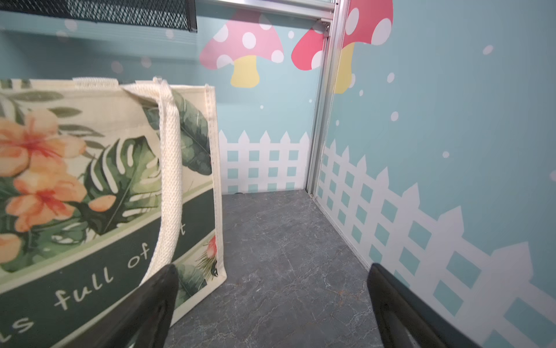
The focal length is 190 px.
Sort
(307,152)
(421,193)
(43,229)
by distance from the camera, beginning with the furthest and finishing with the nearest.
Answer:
1. (307,152)
2. (421,193)
3. (43,229)

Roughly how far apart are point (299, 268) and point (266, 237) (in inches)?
3.61

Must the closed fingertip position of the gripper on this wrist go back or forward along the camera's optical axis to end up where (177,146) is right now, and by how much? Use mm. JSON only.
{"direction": "forward", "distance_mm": 72}

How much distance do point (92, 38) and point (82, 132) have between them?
0.42 m

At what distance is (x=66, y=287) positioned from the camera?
0.485 feet

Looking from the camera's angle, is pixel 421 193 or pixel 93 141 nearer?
pixel 93 141

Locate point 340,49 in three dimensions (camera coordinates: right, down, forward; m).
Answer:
(0.162, -0.268, 0.468)

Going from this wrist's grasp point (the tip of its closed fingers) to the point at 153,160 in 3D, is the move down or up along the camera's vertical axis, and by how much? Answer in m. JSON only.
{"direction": "up", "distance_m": 0.058}

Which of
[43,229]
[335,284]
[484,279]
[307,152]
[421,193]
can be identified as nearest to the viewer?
[43,229]

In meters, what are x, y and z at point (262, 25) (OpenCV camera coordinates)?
(-0.026, -0.311, 0.450)

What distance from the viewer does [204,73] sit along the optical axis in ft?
1.51

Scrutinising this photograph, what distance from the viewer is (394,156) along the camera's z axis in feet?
1.11

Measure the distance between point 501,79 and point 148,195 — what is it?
1.236ft

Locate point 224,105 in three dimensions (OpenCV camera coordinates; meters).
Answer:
(-0.125, -0.150, 0.495)

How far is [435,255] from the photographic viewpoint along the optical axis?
0.28m

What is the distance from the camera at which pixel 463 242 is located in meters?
0.24

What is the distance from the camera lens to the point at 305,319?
0.27 meters

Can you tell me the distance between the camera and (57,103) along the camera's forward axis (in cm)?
12.1

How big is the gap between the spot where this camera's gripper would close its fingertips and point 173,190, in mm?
119

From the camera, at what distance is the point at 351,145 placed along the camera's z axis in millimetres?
444

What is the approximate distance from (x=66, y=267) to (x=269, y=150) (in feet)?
1.51

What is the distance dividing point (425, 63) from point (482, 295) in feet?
0.94

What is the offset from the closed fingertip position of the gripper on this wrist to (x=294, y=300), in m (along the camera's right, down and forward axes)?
(0.030, 0.129, 0.191)

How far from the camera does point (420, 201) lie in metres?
0.30

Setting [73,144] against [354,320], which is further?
[354,320]

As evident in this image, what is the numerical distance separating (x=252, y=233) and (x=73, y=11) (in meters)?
0.47
